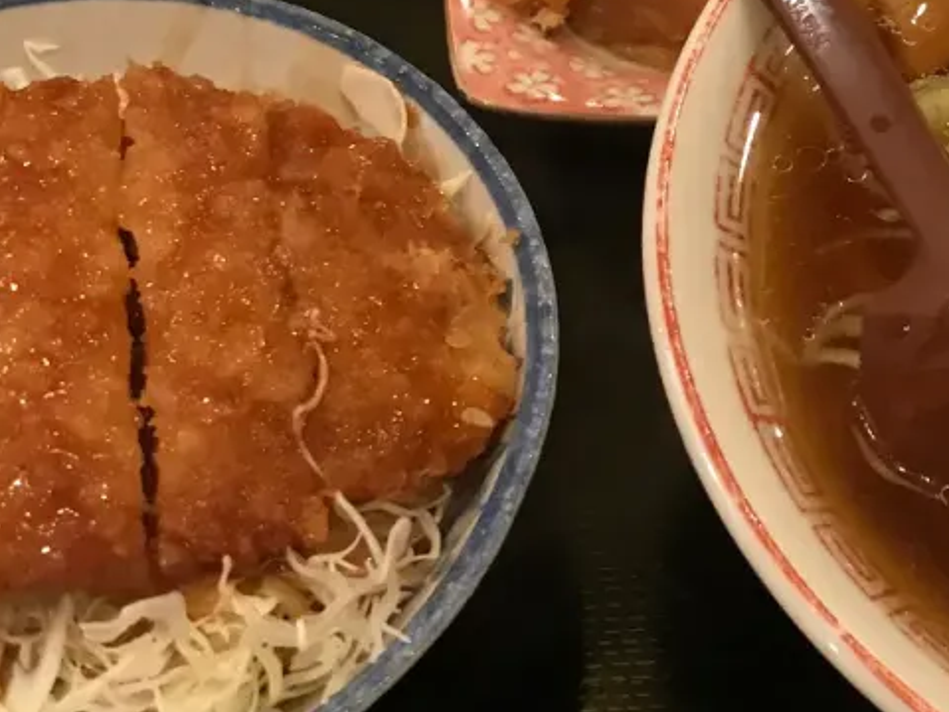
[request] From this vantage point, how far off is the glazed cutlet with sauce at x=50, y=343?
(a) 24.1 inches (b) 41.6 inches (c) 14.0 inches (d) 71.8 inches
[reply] (c) 14.0 inches
